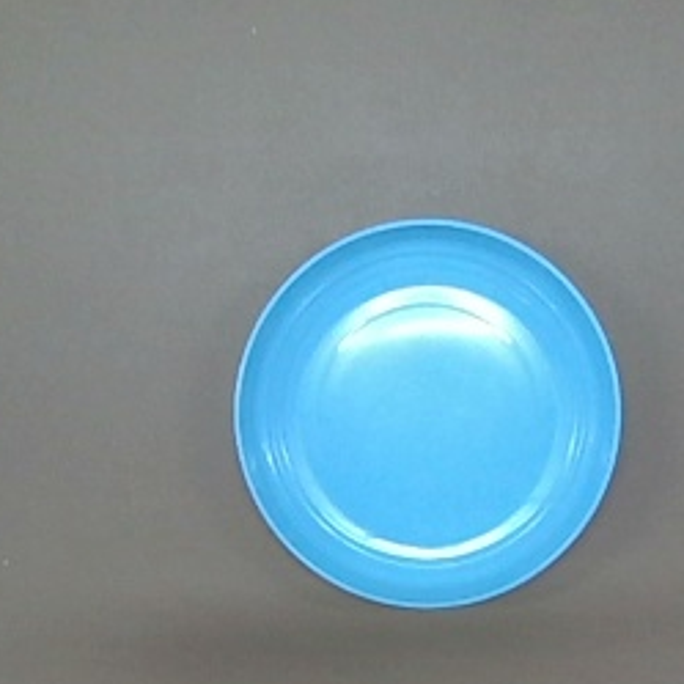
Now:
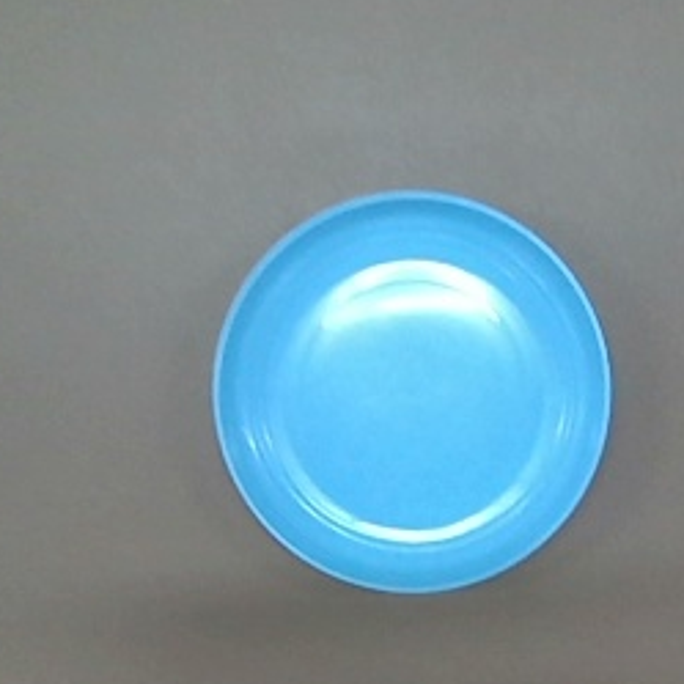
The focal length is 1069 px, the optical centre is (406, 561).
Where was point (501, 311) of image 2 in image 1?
[515, 336]
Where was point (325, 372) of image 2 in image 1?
[343, 392]
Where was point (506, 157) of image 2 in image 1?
[523, 187]
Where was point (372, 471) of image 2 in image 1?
[387, 489]
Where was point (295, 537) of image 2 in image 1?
[311, 552]
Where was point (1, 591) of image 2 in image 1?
[20, 602]
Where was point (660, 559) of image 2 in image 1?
[667, 579]
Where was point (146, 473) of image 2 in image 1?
[166, 488]
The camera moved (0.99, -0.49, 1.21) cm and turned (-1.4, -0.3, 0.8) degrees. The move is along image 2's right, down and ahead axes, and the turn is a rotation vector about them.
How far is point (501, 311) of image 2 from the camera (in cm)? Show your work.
In image 1: (515, 336)
Lens distortion: small
Without the rotation = (515, 336) rotated by (1.4, 0.3, -0.8) degrees = (518, 307)
Shift in x = 518 - 501 = 17 px
Pixels from centre = 518 - 406 = 112 px
Depth = (focal length × move right - pixels from centre × move ahead) / shift = (1069 × 0.99 - 112 × 1.21) / 17 = (1058.31 - 135.52) / 17 = 922.79 / 17 = 54.3 cm
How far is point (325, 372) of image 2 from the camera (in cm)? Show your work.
In image 1: (343, 392)
Lens distortion: small
Without the rotation = (343, 392) rotated by (1.4, 0.3, -0.8) degrees = (346, 366)
Shift in x = 346 - 325 = 21 px
Pixels from centre = 346 - 406 = -60 px
Depth = (focal length × move right - pixels from centre × move ahead) / shift = (1069 × 0.99 - (-60) × 1.21) / 21 = (1058.31 - (-72.6)) / 21 = 1130.91 / 21 = 53.9 cm
